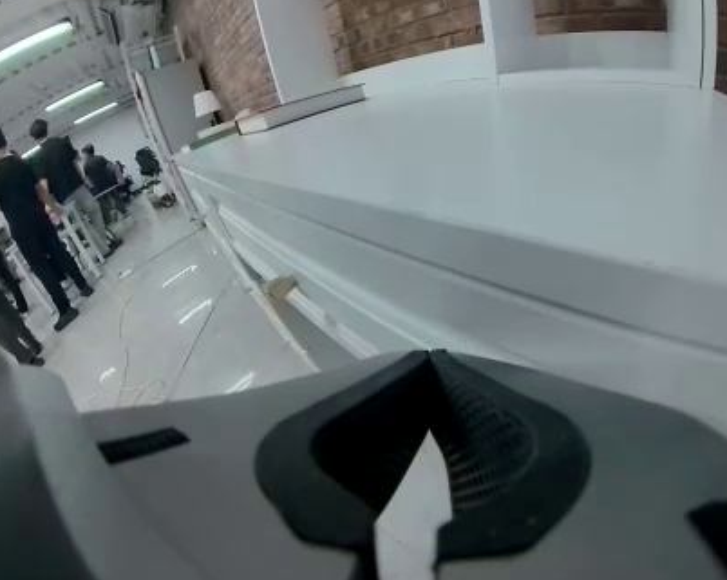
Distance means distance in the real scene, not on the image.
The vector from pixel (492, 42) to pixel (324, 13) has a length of 78.6 cm.
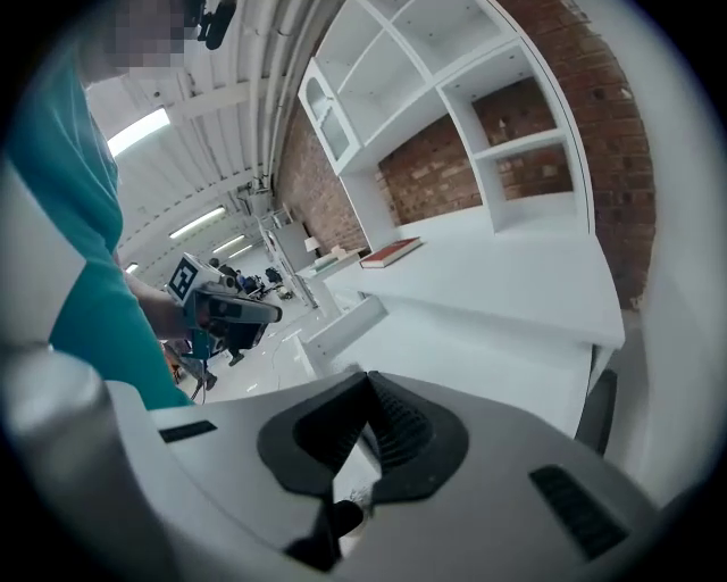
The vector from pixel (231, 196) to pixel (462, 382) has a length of 454.8 cm.
